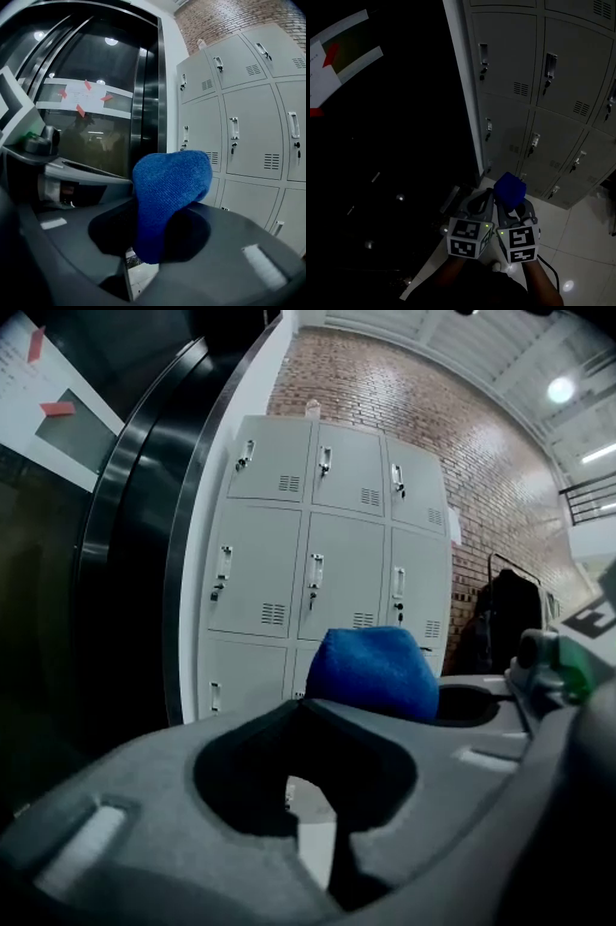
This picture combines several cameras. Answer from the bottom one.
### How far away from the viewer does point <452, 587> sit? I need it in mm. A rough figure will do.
1039 mm

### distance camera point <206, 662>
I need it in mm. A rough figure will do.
548 mm

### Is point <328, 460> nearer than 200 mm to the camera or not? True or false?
false

